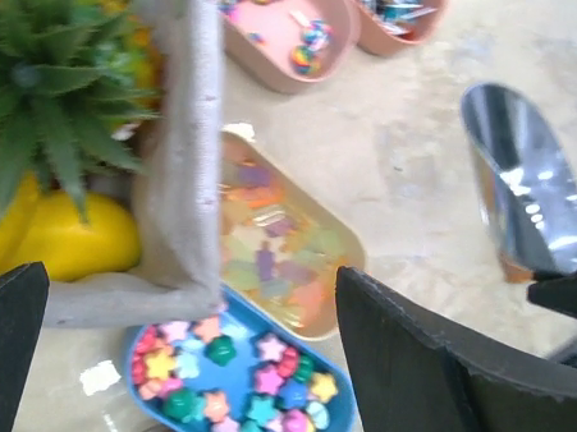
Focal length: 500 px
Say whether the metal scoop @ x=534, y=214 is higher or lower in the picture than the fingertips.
Higher

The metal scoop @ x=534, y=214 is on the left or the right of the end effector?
Right

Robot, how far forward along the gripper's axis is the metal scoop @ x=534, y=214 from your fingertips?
73 millimetres

